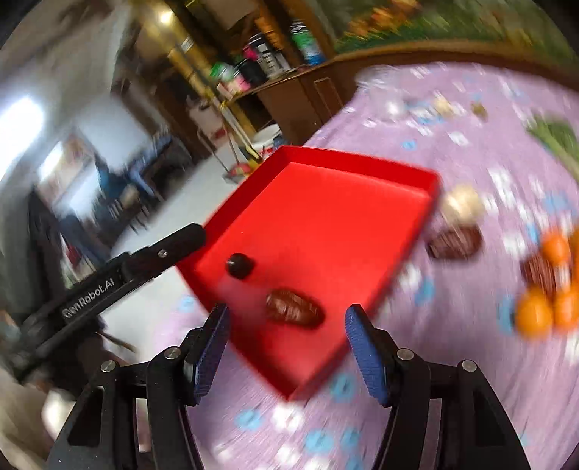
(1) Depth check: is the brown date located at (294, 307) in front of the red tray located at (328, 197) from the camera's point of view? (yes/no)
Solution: Yes
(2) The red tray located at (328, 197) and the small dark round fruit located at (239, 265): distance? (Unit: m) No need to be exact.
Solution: 0.13
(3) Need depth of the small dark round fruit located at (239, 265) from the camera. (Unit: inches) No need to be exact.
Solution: 10
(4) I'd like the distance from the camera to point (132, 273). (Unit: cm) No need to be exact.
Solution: 10
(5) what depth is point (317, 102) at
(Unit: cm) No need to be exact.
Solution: 132
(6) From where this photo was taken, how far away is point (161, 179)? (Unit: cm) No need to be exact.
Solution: 343
